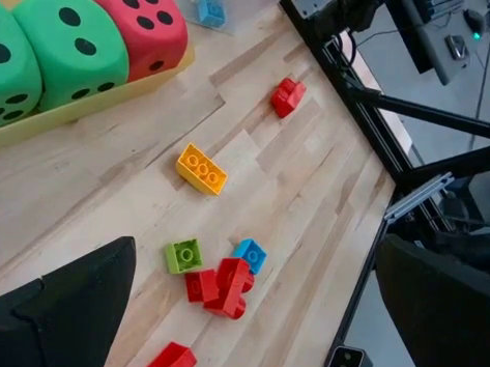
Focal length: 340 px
Operator: In the wrist camera image, what side-to-side and up-down translation aligns the tool tip with the pale yellow tray @ (x=45, y=118)? Answer in cm. Answer in a sentence.
Robot: In the wrist camera view, aligning the jaws with the pale yellow tray @ (x=45, y=118) takes a move of 16.9 cm left and 1.4 cm up.
Operator: If the gripper moves 10 cm in the direction it points, is it still short of the pale yellow tray @ (x=45, y=118), or not?
Robot: yes
Operator: Do we move right or left to line up with the pink-red die @ (x=143, y=30)? Answer in a sentence.
Robot: Relative to the end effector, the pink-red die @ (x=143, y=30) falls on the left.
Operator: In the wrist-mounted camera's picture, how far above or below the tool's aim does the pink-red die @ (x=143, y=30) appear? Answer in cm. Answer in a sentence.
Robot: In the end effector frame, the vertical misalignment between the approach axis and the pink-red die @ (x=143, y=30) is 8.8 cm up.
Operator: What distance separates the pink-red die @ (x=143, y=30) from the camera? Answer in cm. Answer in a sentence.
Robot: The pink-red die @ (x=143, y=30) lies at roughly 31.1 cm from the camera.
